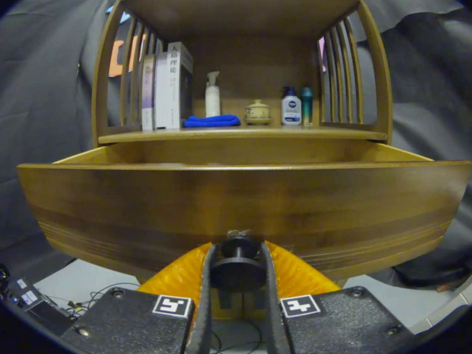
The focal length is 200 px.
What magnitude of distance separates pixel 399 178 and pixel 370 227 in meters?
0.055

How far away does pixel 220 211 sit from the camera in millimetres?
141

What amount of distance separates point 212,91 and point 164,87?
16.3 centimetres

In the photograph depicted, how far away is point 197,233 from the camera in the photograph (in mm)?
148

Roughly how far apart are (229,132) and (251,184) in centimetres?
18.1

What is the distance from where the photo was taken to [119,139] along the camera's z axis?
11.96 inches

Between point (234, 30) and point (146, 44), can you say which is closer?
point (146, 44)

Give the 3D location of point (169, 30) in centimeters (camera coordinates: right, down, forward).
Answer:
(-21.7, -51.6, 43.3)

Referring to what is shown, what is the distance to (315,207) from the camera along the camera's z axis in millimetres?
139

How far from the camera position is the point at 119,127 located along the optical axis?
37.8 cm

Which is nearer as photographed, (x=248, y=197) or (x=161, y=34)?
(x=248, y=197)

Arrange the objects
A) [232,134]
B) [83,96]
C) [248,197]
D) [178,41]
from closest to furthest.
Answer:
[248,197], [232,134], [178,41], [83,96]

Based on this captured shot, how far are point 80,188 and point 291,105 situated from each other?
59.2 cm

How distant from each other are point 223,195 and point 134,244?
0.331 feet

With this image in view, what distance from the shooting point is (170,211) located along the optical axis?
0.143m

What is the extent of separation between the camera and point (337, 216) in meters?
0.141

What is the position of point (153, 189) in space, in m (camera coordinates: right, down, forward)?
(-0.060, 0.011, 0.138)

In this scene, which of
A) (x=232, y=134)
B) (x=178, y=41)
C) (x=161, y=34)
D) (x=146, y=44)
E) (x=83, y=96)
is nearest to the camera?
(x=232, y=134)

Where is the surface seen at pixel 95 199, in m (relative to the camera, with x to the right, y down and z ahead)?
(-0.122, 0.025, 0.143)

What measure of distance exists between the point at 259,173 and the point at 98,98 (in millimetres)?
355

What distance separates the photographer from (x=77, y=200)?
0.474 feet

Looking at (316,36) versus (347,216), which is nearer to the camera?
(347,216)

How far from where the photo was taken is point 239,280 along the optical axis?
10.7cm
